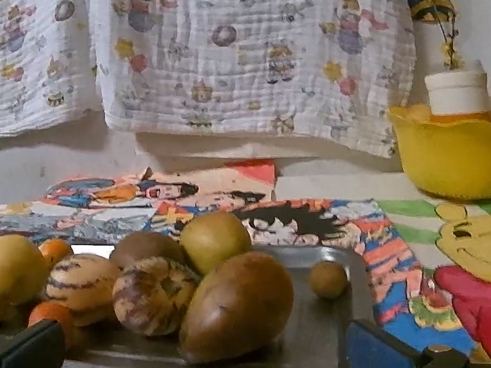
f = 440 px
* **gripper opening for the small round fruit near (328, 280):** 3 cm
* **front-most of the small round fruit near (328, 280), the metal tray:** The metal tray
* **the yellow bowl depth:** 42 cm
